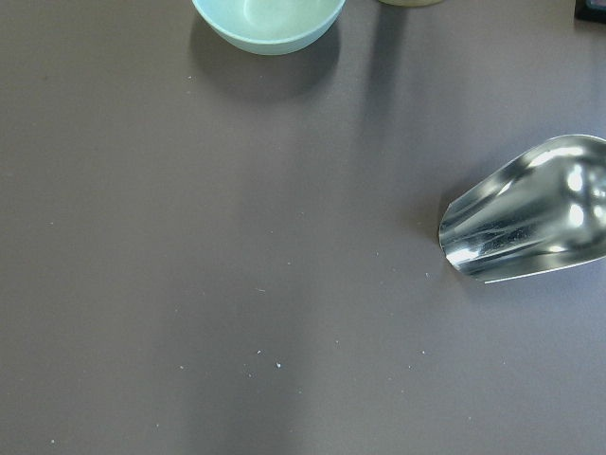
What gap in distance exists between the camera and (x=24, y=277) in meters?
0.370

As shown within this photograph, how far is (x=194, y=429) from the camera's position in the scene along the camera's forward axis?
0.351m

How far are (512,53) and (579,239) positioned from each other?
6.80 inches

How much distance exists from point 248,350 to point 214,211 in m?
0.119

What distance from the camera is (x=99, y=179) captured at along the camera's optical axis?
0.381 metres

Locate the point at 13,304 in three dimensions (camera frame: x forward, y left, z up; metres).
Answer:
(0.367, 0.244, -0.066)

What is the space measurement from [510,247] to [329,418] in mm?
201

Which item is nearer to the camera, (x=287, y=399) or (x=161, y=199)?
(x=287, y=399)

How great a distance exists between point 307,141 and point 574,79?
0.795 ft

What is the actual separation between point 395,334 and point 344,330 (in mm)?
42

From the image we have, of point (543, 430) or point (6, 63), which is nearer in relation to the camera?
point (543, 430)

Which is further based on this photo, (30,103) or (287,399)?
(30,103)

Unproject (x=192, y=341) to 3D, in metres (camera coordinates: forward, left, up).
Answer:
(0.361, 0.092, -0.095)

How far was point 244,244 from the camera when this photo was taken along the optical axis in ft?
1.218

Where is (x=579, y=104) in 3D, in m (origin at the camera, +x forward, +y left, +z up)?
(0.382, -0.240, 0.106)

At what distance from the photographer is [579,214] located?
34.3cm

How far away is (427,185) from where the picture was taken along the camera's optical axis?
0.375 metres

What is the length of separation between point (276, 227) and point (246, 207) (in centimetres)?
3.1

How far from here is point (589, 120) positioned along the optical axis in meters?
0.380

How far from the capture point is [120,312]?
36.5 centimetres

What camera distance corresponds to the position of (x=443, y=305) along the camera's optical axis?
361mm
